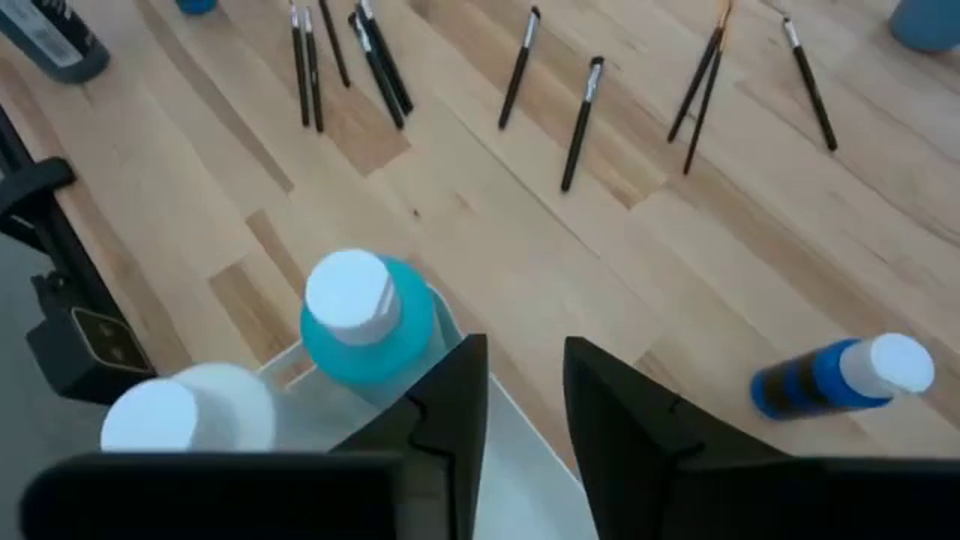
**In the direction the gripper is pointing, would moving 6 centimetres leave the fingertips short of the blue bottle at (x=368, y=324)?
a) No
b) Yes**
a

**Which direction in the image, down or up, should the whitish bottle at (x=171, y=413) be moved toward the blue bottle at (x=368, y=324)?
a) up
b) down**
a

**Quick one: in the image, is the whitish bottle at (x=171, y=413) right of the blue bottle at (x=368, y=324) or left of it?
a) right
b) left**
b

